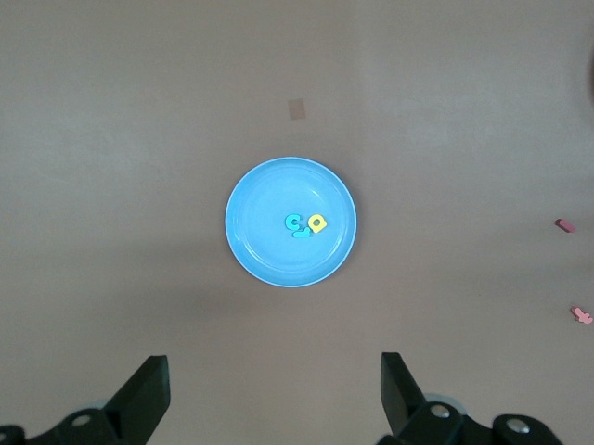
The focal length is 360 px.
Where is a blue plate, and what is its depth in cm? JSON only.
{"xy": [291, 215], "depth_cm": 55.2}
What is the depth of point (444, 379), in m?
0.587
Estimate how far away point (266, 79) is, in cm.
53.2
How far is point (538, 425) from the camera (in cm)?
9.5
